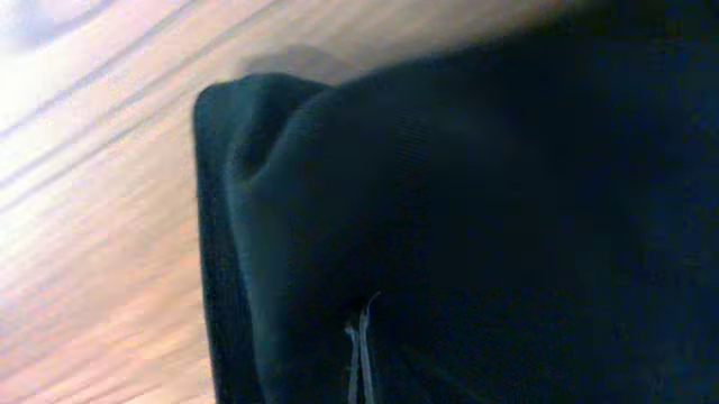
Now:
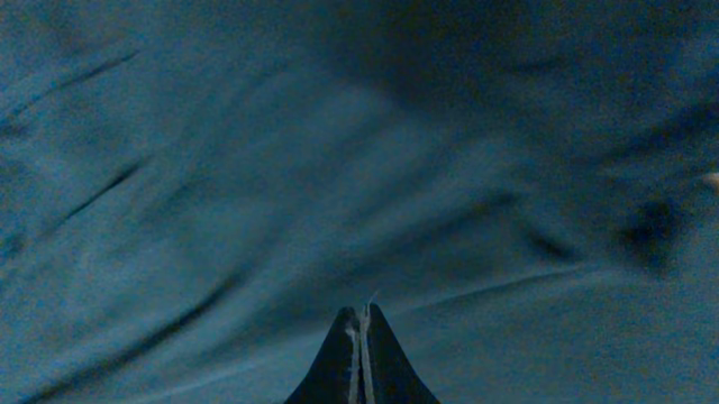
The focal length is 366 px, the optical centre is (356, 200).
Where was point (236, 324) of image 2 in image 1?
out of view
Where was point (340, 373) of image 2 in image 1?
on the gripper
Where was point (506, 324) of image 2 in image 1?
out of view
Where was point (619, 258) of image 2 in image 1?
out of view
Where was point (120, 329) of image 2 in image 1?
out of view
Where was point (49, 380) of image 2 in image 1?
out of view
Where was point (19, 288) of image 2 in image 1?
out of view
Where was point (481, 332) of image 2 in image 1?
out of view
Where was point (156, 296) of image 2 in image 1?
out of view
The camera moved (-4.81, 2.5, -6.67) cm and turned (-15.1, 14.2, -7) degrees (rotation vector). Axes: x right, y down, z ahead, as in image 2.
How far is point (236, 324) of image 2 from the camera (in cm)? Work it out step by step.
Match in image 1: out of view, so can't triangulate
Depth by eye ≈ 20.0 cm
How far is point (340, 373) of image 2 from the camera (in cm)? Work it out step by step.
Match in image 1: it moves with the camera, so can't triangulate
Depth by eye ≈ 6.1 cm
